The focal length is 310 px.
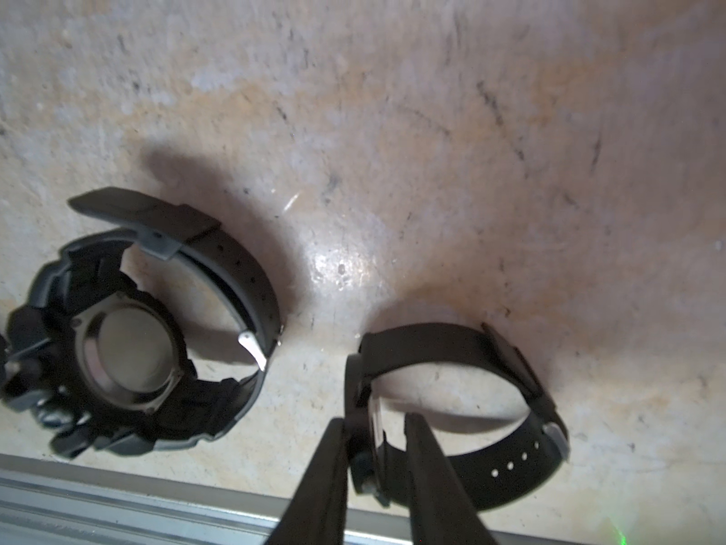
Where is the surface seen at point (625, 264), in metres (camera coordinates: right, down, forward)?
(0.077, -0.002, 0.086)

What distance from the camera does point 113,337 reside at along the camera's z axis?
105 millimetres

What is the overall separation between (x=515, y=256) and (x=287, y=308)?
82mm

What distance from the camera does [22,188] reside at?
122mm

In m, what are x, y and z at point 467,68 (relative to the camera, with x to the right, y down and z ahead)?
(0.026, -0.048, 0.075)

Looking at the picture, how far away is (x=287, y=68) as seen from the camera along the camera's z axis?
85 mm

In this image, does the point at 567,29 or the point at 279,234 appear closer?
the point at 567,29

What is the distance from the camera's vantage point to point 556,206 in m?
0.08

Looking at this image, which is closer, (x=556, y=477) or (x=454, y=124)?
(x=454, y=124)

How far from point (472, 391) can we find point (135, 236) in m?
0.12

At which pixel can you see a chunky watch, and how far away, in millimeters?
[133, 349], 110 millimeters

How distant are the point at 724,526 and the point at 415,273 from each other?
158 millimetres

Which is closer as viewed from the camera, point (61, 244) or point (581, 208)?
point (581, 208)

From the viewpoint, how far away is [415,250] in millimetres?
98

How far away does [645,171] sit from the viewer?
0.08m

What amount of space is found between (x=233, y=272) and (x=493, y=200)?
0.08 metres

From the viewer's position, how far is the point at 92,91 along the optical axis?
0.326ft

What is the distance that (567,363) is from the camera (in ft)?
0.34
